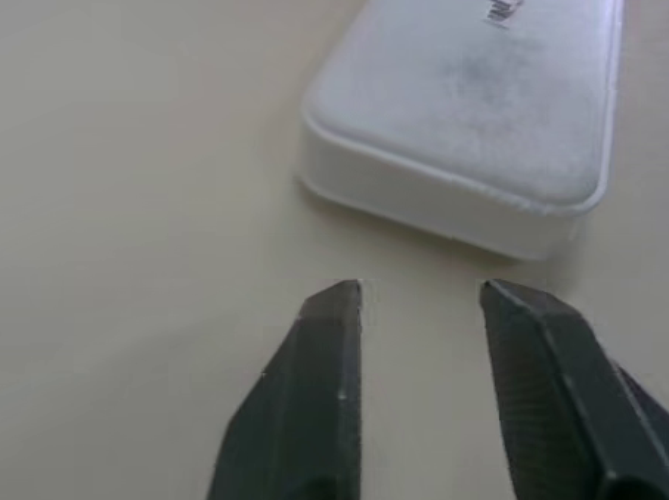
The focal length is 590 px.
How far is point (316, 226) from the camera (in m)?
0.169
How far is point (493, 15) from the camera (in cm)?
18.8
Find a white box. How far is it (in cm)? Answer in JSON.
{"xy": [457, 111], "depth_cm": 15.6}
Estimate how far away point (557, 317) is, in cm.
7.4
